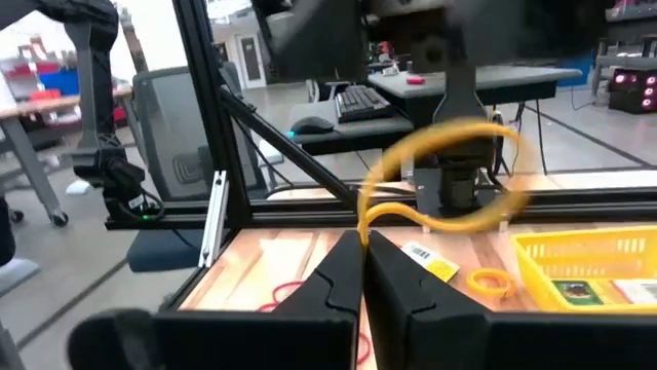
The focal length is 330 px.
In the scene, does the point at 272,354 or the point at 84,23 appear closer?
the point at 272,354

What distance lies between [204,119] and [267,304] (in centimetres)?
28.9

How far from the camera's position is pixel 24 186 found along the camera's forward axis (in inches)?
127.96

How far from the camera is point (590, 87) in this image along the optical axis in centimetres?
463.2

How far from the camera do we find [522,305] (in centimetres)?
34.2

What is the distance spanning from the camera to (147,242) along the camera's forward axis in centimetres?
121.5

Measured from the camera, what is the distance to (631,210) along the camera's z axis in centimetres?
45.5

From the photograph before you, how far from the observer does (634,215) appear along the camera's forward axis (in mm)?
455

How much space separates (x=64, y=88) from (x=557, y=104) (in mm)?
5624

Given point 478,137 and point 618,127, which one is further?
point 618,127

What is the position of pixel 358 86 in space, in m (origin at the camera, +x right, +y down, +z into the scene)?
(0.122, -0.401, 1.347)

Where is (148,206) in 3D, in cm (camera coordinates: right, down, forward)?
(-35.0, 3.9, 64.4)

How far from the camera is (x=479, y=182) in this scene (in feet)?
1.730

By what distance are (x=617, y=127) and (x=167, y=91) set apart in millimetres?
4028

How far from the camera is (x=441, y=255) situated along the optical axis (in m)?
0.438

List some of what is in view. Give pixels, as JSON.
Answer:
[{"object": "yellow rubber band", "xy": [441, 176]}]

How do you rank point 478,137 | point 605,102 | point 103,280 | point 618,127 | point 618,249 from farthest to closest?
1. point 605,102
2. point 618,127
3. point 103,280
4. point 478,137
5. point 618,249

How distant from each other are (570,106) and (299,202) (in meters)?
4.875
